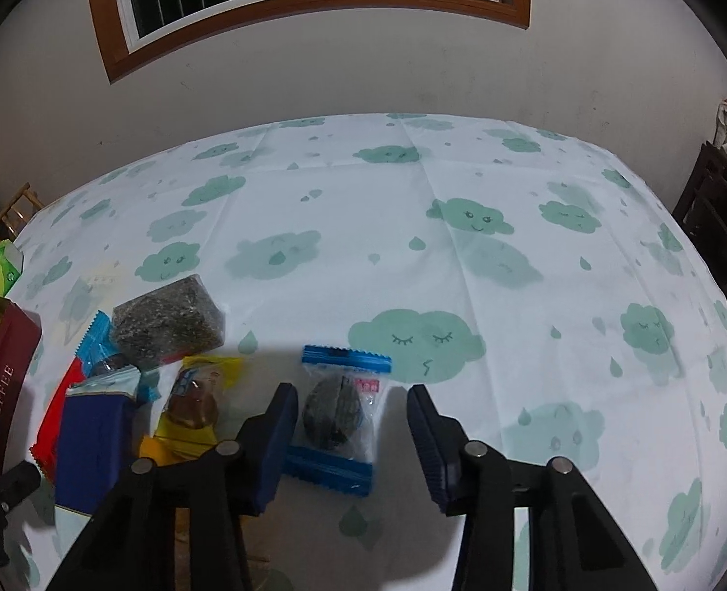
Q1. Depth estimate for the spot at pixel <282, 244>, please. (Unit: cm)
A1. 20.1

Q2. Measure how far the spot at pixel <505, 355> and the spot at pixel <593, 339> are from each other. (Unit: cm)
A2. 6.9

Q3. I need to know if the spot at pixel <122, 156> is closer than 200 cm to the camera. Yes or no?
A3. yes

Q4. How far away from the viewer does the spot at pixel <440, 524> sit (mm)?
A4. 96

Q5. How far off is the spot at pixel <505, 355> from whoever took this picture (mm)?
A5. 144

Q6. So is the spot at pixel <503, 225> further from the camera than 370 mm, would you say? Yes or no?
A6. no

